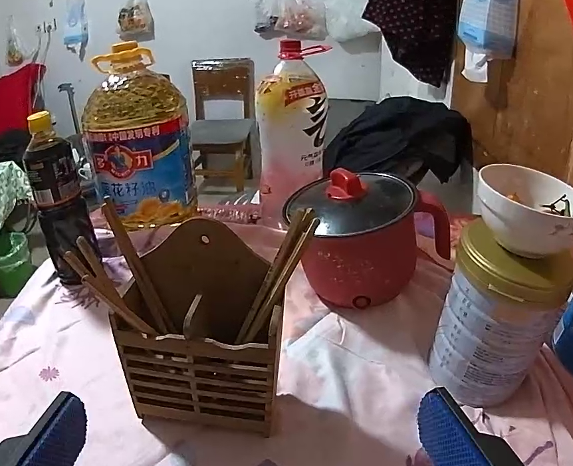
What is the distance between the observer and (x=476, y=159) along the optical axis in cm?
101.8

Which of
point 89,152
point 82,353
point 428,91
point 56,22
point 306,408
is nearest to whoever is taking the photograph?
point 306,408

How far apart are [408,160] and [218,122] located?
1750 mm

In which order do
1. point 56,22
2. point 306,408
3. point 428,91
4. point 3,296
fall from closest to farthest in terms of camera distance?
point 306,408
point 428,91
point 3,296
point 56,22

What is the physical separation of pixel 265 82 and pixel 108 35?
7.625 feet

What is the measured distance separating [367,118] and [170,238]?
36.12 inches

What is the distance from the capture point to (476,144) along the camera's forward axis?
3.338 ft

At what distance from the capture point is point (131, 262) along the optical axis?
35.3 centimetres

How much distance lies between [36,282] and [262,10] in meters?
2.166

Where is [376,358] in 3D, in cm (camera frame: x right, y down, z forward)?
(10.7, 14.4, 45.5)

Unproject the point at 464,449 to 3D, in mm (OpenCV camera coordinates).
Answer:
(48, 54, 88)

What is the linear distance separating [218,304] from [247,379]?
74 millimetres

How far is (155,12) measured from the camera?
2.220 m

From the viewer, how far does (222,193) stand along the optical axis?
2.478m

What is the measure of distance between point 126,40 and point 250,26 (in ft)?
2.626

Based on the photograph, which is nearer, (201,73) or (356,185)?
(356,185)

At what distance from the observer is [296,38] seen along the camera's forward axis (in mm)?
2298

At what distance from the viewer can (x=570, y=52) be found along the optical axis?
54.7cm

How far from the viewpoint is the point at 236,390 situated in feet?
1.117

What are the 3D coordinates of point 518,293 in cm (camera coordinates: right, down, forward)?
(20.5, 4.7, 31.5)

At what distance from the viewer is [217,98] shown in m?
2.500

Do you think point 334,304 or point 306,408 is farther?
point 334,304
